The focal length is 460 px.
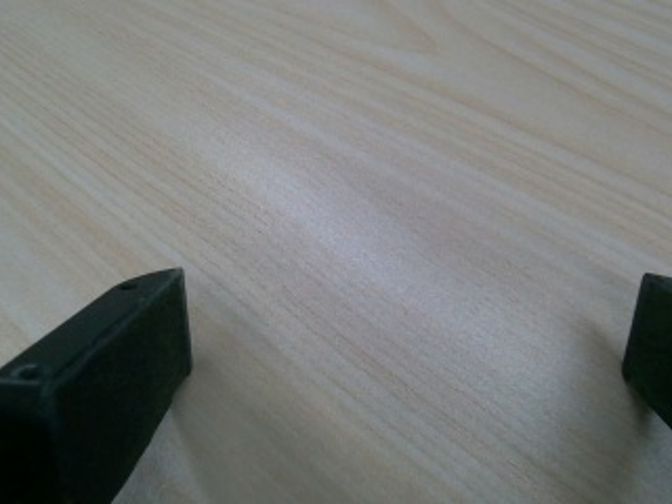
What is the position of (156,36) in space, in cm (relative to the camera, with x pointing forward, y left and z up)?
(14.9, 5.8, 6.9)

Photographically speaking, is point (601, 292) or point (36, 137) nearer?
point (601, 292)

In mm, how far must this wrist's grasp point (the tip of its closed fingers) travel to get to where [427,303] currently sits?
12

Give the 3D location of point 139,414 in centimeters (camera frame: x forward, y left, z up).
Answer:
(6.7, 2.8, -2.3)

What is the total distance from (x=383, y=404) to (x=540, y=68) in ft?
0.36

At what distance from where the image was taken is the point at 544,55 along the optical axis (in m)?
0.14

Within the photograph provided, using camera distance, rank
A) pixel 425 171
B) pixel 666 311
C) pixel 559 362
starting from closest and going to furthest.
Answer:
pixel 666 311 → pixel 559 362 → pixel 425 171

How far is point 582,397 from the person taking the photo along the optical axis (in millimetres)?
91

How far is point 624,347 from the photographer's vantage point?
96 mm

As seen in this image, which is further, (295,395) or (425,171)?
(425,171)

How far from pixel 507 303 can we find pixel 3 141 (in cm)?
14.2

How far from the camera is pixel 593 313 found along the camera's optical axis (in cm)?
10.0

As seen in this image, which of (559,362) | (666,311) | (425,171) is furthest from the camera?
(425,171)

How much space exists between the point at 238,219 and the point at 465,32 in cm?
9.5

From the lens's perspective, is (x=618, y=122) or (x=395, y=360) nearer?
(x=395, y=360)

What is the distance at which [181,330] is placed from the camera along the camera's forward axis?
0.08 m

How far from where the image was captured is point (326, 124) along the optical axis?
0.423 feet

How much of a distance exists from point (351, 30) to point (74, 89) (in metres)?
0.09

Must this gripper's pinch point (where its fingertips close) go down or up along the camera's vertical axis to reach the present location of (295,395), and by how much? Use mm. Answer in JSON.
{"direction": "down", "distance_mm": 23}

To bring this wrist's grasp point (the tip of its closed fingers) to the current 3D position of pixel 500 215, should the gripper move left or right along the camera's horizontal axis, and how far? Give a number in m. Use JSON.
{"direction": "right", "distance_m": 0.027}

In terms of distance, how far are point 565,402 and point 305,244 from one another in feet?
0.22

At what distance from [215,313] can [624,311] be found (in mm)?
93

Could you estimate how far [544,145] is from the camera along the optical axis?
0.12 m

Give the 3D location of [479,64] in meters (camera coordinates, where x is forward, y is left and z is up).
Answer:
(0.138, -0.044, 0.058)

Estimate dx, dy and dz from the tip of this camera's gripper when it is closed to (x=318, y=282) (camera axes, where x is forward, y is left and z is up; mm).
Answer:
(-5, 19, -1)

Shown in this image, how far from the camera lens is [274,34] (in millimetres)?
147

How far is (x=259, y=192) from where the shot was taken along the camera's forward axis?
0.12 meters
